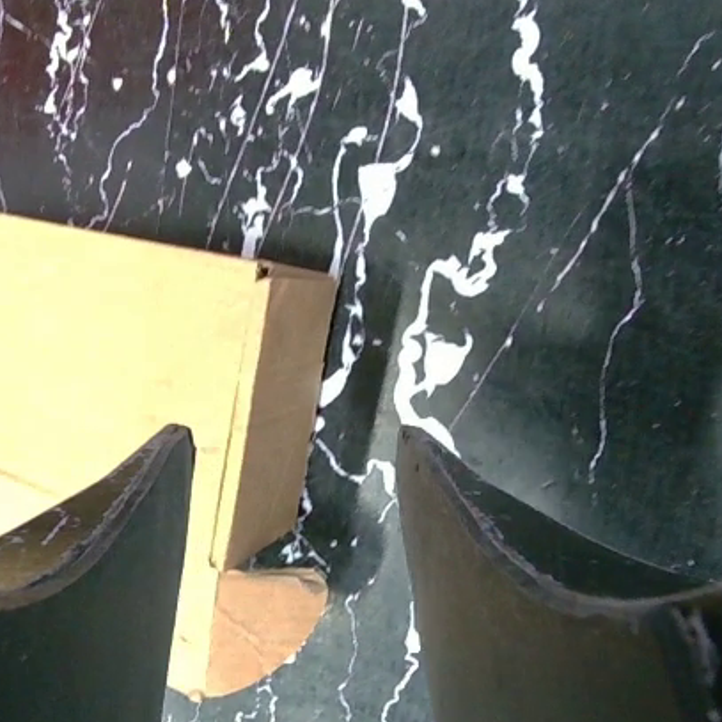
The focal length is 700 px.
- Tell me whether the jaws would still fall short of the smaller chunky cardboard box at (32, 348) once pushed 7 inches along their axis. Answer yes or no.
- no
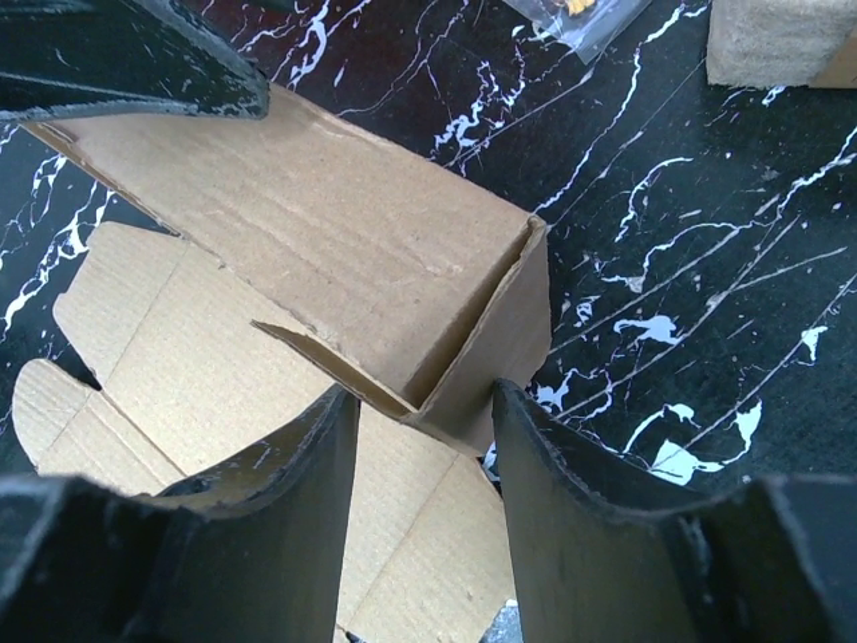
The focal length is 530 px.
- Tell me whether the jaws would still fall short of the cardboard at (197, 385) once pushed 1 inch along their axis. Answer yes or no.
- yes
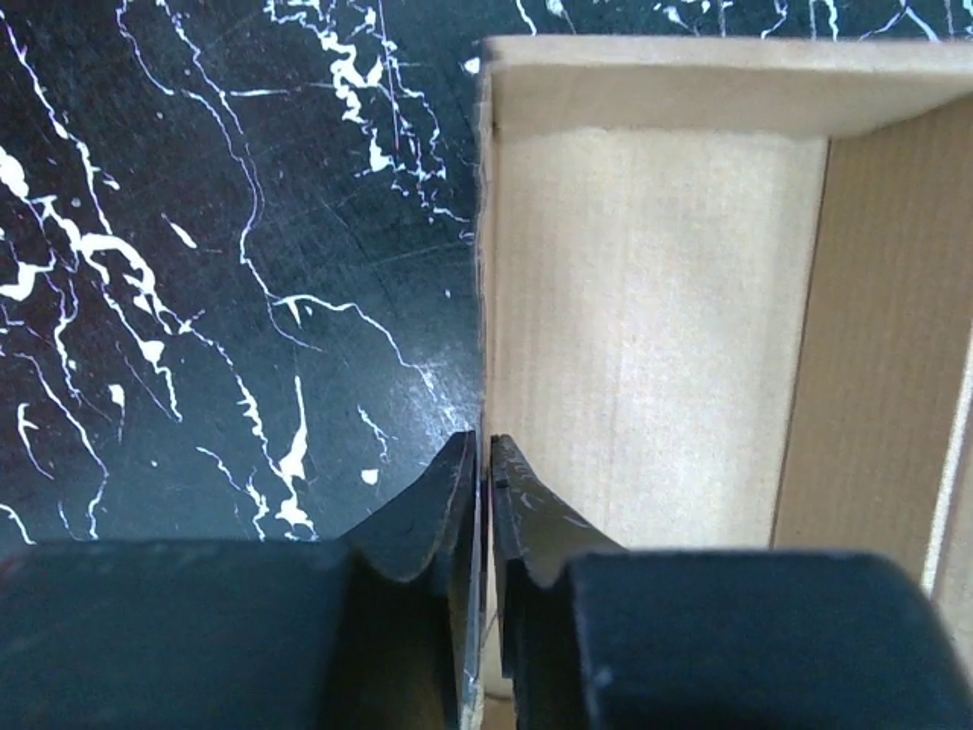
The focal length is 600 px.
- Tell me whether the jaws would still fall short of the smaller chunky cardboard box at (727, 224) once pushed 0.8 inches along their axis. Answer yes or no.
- yes
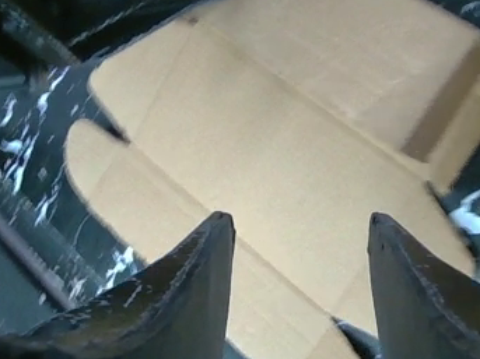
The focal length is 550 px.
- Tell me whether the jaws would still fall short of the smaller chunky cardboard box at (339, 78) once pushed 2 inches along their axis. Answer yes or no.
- yes
